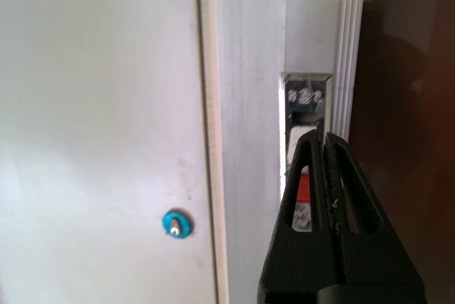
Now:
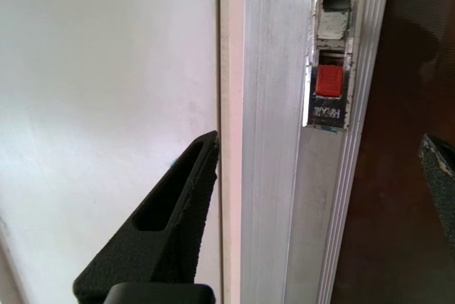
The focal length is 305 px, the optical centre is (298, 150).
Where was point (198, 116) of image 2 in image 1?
[187, 170]
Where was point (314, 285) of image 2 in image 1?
out of view
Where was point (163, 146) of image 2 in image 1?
[154, 199]
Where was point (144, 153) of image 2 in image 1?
[134, 207]
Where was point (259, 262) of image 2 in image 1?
out of view
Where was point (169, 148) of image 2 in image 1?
[160, 202]
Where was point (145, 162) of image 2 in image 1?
[137, 216]
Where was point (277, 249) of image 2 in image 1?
out of view
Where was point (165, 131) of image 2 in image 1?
[155, 185]
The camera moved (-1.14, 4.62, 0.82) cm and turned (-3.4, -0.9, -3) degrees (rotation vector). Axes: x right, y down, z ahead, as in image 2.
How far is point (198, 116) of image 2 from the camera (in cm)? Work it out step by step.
Match in image 1: (187, 170)
Lens distortion: small
With the camera's turn undone = (187, 170) rotated by (3.4, 0.9, 3) degrees = (192, 146)
Disparity in y = 146 - 116 = 30 px
Pixels from centre = 146 - 150 = -4 px
Depth = (focal length * move down - pixels from centre * move ahead) / disparity = (305 * 4.62 - (-4) * 0.82) / 30 = (1409.1 - (-3.28)) / 30 = 1412.38 / 30 = 47.1 cm
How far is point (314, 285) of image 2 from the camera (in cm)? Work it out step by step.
Match in image 1: out of view, so can't triangulate
Estimated depth ≈ 21.8 cm
